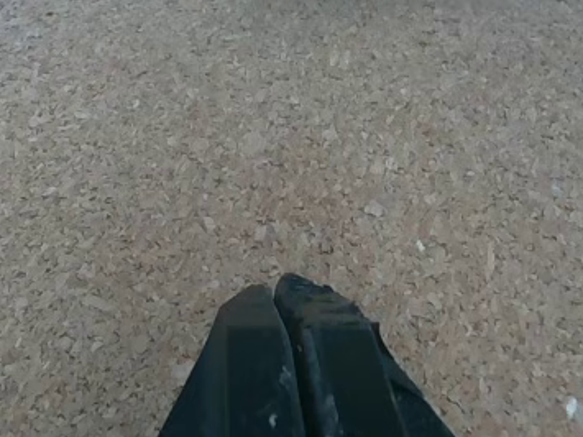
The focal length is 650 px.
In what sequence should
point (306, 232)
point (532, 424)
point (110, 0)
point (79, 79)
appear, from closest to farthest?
point (532, 424)
point (306, 232)
point (79, 79)
point (110, 0)

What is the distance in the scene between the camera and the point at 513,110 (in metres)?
0.14

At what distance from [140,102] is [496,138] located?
0.07 meters

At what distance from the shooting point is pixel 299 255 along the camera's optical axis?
11.4 centimetres

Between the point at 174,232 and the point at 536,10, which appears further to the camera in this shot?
the point at 536,10

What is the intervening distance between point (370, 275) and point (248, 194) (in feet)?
0.09

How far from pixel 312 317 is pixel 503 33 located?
0.11 metres

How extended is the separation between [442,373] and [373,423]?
3.9 centimetres

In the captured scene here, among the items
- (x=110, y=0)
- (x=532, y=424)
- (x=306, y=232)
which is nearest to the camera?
(x=532, y=424)

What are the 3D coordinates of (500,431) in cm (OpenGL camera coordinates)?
(3.0, -3.1, -9.5)

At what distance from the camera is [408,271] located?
11.4cm

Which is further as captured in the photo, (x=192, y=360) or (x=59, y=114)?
(x=59, y=114)

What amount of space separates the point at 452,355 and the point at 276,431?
1.90 inches

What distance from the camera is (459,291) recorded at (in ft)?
0.37

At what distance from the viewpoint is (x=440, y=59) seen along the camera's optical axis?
0.512 ft

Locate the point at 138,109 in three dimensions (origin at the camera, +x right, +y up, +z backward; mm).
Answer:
(-32, 23, -137)

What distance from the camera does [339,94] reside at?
145 mm

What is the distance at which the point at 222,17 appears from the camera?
0.536 ft

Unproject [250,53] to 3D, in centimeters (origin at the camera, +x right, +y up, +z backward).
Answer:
(-1.0, 3.8, -15.4)

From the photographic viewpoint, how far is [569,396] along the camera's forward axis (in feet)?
0.33

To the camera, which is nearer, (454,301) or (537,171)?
(454,301)

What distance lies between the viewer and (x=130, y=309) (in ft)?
0.34
